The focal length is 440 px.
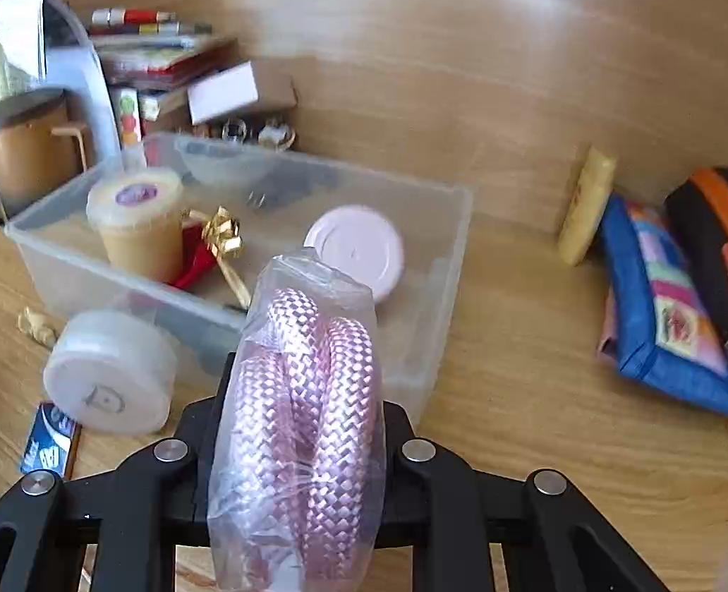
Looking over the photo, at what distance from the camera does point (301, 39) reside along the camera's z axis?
347 mm

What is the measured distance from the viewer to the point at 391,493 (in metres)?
0.076

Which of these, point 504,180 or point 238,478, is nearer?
point 238,478

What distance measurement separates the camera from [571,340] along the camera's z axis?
291 mm

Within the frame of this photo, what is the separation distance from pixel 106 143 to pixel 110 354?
265 mm

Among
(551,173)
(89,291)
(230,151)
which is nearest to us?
(89,291)

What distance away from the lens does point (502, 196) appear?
0.388 meters

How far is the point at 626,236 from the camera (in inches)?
11.35

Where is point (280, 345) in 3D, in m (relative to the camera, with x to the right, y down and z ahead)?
(-0.017, 0.010, 0.090)

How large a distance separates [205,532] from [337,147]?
386 millimetres

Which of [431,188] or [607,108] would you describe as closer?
[431,188]

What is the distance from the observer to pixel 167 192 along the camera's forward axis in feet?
0.823

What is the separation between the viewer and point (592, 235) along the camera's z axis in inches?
12.98

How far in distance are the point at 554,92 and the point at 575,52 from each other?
4.1 cm

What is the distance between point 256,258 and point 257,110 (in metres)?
0.140

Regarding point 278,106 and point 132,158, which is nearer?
point 132,158

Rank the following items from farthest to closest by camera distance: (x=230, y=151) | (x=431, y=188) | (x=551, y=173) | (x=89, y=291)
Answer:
1. (x=551, y=173)
2. (x=230, y=151)
3. (x=431, y=188)
4. (x=89, y=291)

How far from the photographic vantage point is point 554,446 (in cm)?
22.5

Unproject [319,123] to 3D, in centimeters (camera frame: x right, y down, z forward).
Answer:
(-4.0, -16.5, 39.4)

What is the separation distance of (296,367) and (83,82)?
0.362m

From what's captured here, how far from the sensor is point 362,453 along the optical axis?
0.244ft

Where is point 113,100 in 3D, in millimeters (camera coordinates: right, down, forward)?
(-213, -170, 305)
